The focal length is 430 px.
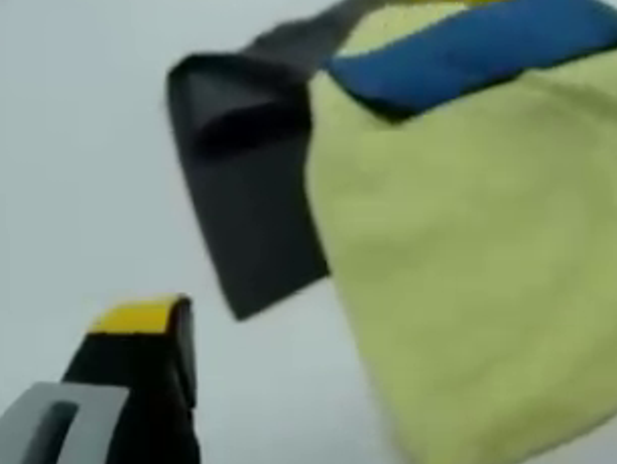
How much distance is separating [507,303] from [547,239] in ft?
0.148

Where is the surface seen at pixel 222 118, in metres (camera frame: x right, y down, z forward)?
(-0.062, -0.076, 0.292)

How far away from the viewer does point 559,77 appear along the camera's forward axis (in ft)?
0.893

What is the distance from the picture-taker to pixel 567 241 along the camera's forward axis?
0.195 meters

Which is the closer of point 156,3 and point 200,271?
point 200,271

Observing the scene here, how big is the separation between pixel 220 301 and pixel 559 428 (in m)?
0.171

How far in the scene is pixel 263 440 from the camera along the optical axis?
17.8 cm

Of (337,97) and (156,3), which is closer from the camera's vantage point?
(337,97)

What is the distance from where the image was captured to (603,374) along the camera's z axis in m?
0.151

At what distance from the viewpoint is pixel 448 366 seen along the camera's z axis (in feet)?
0.582

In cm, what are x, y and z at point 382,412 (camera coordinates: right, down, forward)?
(2.6, 7.9, 17.4)

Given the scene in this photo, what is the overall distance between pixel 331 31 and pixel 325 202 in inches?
7.71

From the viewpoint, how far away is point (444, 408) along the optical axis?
167 millimetres

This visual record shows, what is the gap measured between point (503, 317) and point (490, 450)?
6.5cm

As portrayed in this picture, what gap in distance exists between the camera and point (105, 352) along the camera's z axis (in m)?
0.093

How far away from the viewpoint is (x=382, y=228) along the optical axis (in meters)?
0.230

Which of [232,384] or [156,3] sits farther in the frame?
[156,3]
